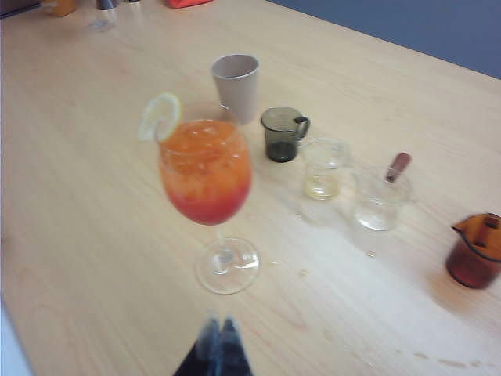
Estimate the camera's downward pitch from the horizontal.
47°
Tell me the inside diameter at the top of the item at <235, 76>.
6.7 centimeters
